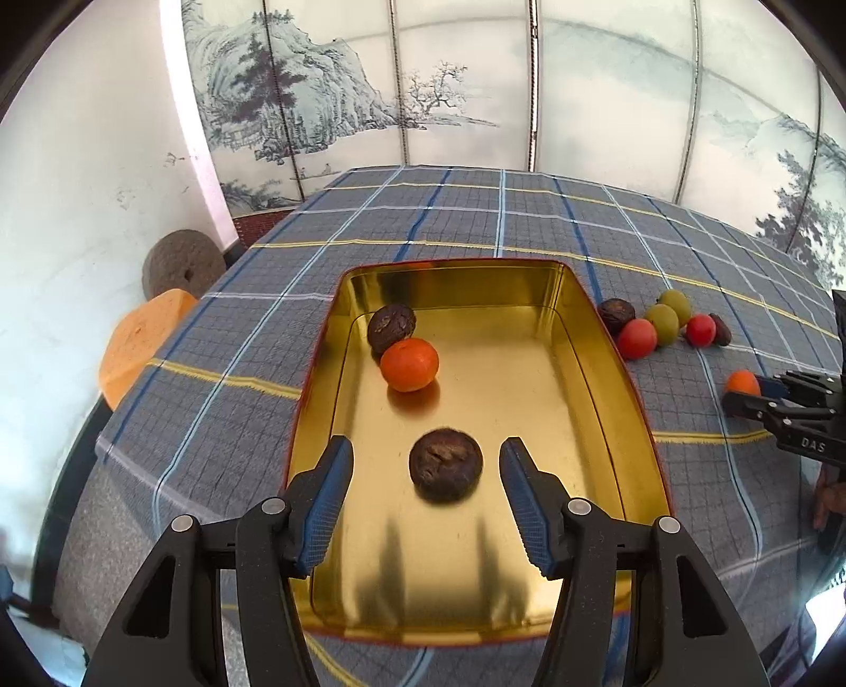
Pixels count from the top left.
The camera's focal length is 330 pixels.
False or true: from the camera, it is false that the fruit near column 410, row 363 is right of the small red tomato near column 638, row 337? true
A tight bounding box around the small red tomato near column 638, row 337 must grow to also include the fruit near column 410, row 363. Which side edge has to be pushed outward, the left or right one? left
